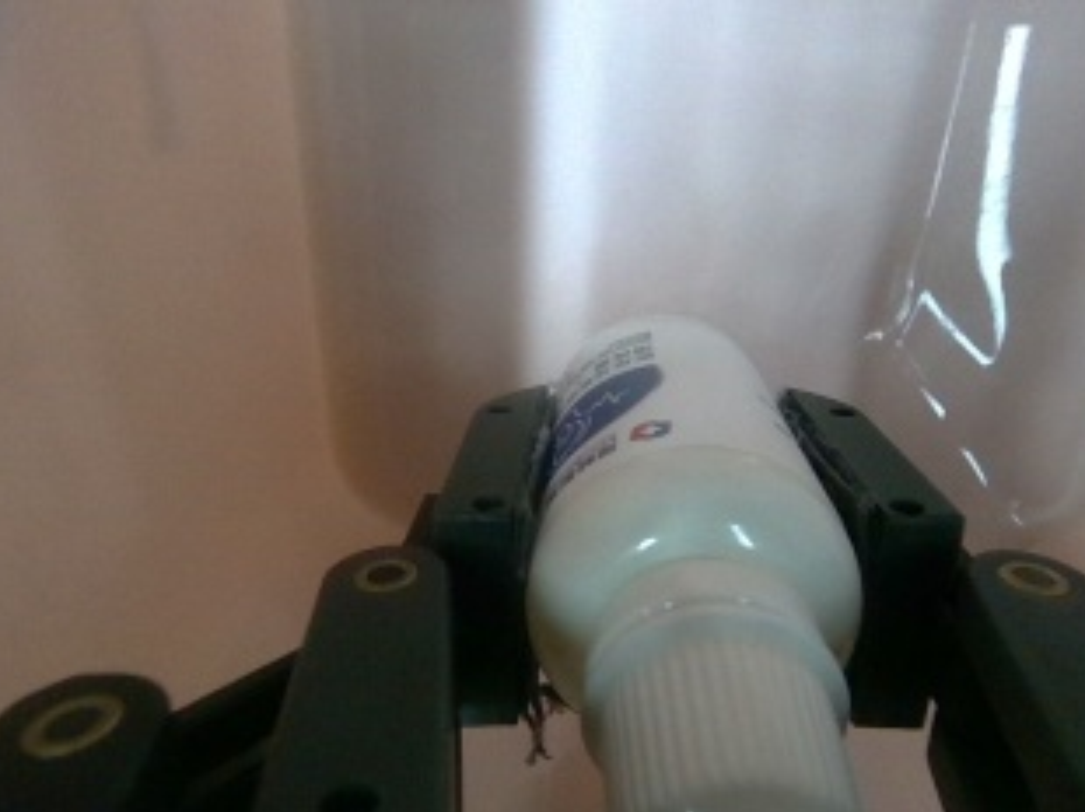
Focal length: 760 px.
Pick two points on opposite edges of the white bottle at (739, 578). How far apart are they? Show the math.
True size ≈ 3.1 cm
Endpoints: (529, 582), (855, 577)
Apparent size = √((855 − 529)² + (582 − 577)²) = 326 px
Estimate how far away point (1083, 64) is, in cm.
11.1
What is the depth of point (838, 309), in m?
0.130
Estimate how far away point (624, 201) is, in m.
0.123
